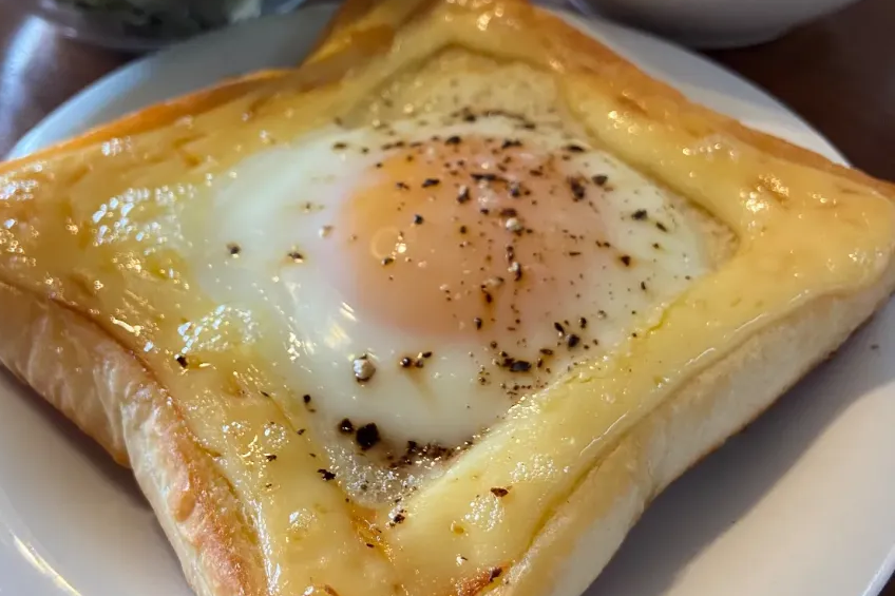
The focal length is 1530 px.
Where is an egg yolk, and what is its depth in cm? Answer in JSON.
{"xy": [469, 237], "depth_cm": 23.0}
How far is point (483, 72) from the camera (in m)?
0.26
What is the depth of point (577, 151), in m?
0.24
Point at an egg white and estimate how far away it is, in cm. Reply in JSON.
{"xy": [368, 347], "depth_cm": 22.1}
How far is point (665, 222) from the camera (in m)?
0.23
